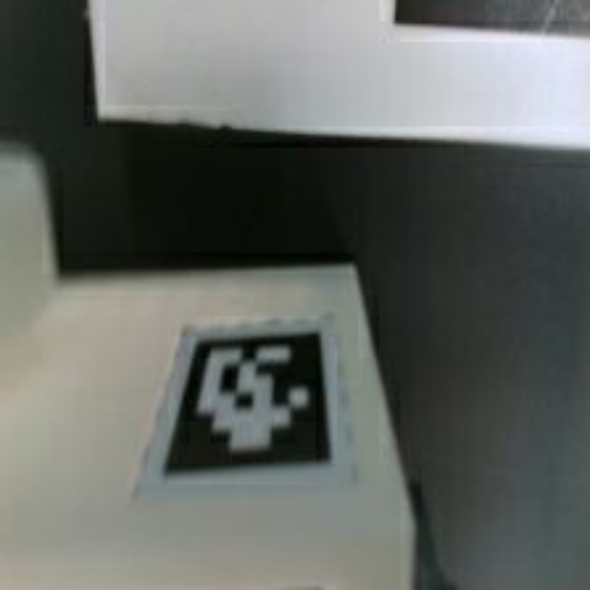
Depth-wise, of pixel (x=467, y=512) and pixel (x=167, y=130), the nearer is pixel (x=167, y=130).
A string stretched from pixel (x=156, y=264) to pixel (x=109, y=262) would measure 1 centimetre.
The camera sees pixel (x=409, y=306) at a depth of 9 centimetres.
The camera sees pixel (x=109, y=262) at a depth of 8 centimetres.
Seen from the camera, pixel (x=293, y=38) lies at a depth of 7 centimetres.
